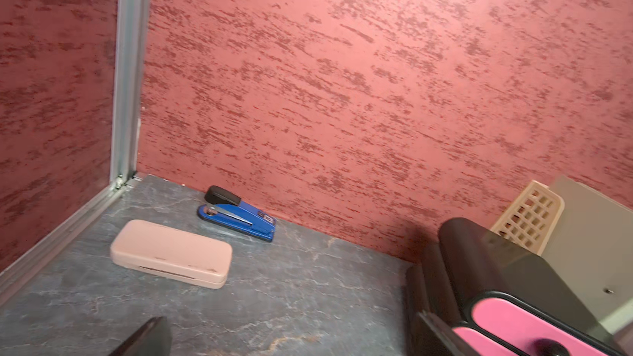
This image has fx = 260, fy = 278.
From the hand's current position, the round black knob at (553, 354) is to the right.
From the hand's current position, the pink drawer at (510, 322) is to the right.
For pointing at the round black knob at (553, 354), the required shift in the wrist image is down.
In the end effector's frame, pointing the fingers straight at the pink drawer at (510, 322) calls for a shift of 27.8 cm to the right and 20.6 cm down.
